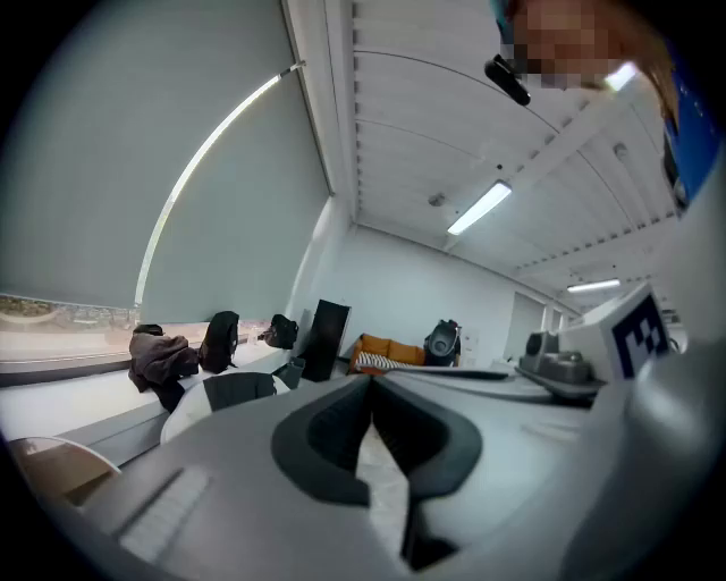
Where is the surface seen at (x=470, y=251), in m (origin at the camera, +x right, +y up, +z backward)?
(2.222, 0.867, -3.417)

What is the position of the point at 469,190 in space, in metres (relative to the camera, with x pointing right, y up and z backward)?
(1.312, 1.329, -1.880)

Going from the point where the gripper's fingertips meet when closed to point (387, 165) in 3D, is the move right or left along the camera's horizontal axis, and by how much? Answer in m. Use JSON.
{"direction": "right", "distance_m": 0.225}

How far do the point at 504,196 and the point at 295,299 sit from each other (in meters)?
2.731

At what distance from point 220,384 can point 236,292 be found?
70.8 centimetres

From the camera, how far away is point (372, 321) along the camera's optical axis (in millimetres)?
3188

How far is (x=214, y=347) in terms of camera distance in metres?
0.821

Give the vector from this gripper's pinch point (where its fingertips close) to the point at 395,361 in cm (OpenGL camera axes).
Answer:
(43.7, -117.7, -270.5)

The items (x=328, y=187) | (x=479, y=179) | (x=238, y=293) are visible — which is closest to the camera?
(x=238, y=293)

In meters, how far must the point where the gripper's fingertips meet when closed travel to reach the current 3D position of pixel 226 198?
1.247

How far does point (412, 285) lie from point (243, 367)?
2.977m

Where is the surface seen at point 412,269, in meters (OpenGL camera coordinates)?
(0.862, 0.424, -3.371)

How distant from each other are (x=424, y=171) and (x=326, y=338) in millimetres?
2474

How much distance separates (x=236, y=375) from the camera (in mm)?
795

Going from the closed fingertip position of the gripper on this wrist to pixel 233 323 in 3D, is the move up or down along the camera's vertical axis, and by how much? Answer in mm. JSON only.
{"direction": "down", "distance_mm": 169}

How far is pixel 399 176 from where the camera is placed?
2.091 m

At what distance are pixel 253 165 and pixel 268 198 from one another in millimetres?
306

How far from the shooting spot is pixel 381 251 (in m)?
3.370

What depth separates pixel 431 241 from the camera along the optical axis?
3.387 meters

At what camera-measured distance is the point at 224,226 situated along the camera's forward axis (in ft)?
2.750

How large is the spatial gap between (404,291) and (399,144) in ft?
7.950

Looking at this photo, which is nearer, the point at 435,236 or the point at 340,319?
the point at 340,319

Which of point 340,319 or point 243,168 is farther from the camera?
point 340,319

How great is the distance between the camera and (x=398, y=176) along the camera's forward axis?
6.870 feet

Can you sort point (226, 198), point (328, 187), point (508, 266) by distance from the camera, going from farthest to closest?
point (508, 266) → point (328, 187) → point (226, 198)

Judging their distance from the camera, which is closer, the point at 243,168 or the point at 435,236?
the point at 243,168

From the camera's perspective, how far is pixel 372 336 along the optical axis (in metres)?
3.141
